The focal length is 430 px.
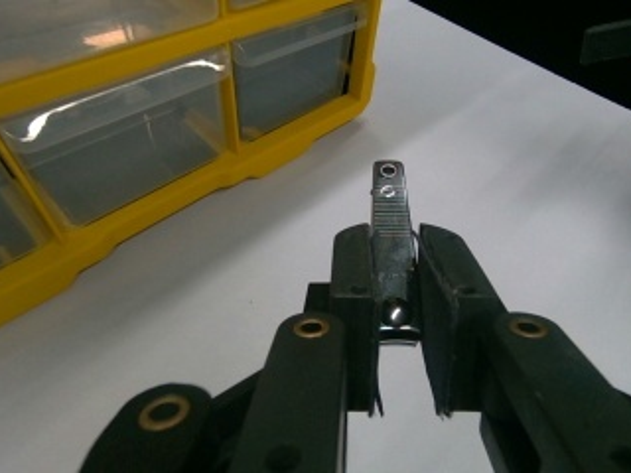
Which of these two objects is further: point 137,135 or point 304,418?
point 137,135

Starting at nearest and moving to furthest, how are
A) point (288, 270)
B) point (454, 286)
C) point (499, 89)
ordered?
point (454, 286) < point (288, 270) < point (499, 89)

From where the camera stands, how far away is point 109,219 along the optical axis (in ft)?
0.88

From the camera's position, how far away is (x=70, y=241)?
254 mm

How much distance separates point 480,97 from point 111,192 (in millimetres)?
352

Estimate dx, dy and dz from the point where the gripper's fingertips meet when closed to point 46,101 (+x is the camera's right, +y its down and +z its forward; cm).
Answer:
(-13.6, -6.6, 8.4)

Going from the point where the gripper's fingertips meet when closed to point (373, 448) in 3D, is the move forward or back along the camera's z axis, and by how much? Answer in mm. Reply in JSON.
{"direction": "forward", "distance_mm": 101}

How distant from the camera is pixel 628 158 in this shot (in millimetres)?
375

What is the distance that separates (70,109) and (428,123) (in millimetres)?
290

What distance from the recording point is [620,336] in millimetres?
259

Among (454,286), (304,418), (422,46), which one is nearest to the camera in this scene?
(304,418)

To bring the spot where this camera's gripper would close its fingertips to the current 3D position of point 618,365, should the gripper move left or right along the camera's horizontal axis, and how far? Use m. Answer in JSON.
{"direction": "right", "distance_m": 0.167}

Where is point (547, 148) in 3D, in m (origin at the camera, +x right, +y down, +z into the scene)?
(0.215, -0.081, 0.379)

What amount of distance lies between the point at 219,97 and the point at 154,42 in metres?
0.06

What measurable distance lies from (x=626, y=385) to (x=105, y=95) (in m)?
0.33

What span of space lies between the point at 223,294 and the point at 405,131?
8.71 inches

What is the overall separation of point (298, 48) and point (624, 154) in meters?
0.32

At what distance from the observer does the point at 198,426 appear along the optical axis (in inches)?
2.19

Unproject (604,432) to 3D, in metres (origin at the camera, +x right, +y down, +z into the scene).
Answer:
(0.033, 0.023, 0.046)

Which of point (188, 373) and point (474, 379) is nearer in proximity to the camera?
point (474, 379)

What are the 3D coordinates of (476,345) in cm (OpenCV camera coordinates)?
(2.8, 1.9, 7.3)

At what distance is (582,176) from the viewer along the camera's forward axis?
0.36 metres

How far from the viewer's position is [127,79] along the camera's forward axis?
216mm

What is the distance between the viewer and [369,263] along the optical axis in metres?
0.09

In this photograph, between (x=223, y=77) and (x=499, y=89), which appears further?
(x=499, y=89)

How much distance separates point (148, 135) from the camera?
256 mm

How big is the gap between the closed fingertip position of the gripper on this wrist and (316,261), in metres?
0.17
